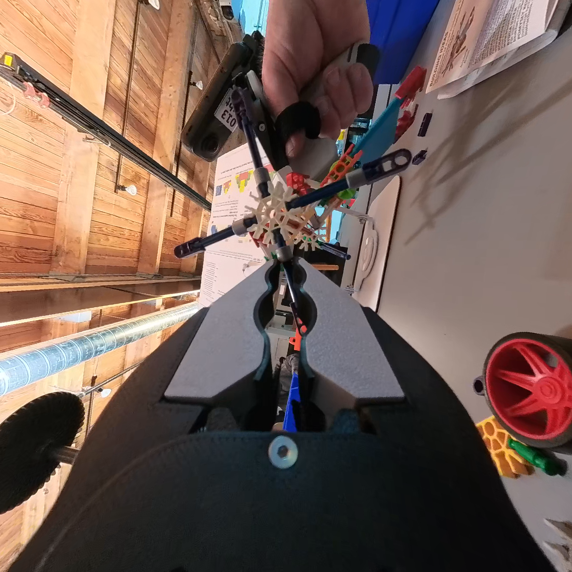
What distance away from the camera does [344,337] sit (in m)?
0.081

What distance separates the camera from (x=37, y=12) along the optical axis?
195.3 cm

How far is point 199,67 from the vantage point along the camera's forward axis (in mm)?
4278

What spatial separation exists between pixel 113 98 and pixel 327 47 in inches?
147.67

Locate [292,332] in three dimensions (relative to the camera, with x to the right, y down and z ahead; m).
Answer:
(0.119, 0.822, 4.257)

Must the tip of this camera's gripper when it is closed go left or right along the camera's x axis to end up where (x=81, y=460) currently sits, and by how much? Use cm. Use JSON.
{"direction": "left", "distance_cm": 4.4}

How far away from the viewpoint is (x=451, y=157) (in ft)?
0.716

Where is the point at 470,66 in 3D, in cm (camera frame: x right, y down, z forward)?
(14.0, -16.7, 18.3)

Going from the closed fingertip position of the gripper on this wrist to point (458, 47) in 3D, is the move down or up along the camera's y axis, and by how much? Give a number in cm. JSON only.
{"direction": "up", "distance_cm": 18.7}

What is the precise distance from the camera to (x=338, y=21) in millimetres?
197

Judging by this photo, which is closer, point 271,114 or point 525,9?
point 525,9

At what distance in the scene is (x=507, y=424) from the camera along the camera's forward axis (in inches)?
3.96

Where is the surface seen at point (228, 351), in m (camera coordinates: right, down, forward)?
(-0.018, 0.021, 0.076)

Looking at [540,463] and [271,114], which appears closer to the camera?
[540,463]

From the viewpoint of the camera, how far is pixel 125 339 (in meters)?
2.454

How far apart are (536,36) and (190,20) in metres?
5.179

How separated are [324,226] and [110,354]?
412.0cm

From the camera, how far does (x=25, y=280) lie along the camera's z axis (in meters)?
2.008

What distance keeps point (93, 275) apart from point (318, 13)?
3.216m

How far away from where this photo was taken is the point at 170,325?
3281mm

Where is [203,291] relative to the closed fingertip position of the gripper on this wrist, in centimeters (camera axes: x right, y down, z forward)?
(-20.6, 2.9, 44.9)

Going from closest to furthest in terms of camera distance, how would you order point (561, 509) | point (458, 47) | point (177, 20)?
point (561, 509) < point (458, 47) < point (177, 20)

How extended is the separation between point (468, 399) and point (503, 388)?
0.046m

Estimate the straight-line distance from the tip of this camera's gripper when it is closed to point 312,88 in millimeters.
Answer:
178

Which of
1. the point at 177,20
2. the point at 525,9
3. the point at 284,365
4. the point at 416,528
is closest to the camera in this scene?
the point at 416,528

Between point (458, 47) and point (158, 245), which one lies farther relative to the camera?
point (158, 245)

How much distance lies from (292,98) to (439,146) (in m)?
0.158
